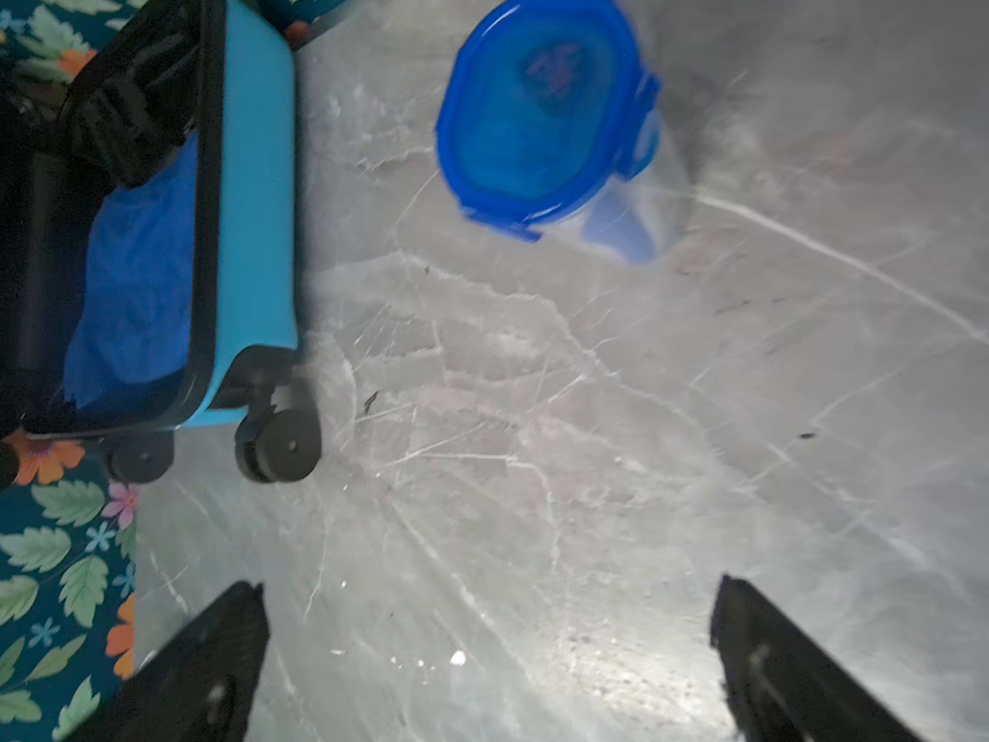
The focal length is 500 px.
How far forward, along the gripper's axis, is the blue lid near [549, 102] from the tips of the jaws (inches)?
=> 5.3 in
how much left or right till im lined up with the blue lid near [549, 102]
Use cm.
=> 2.6 cm to the right
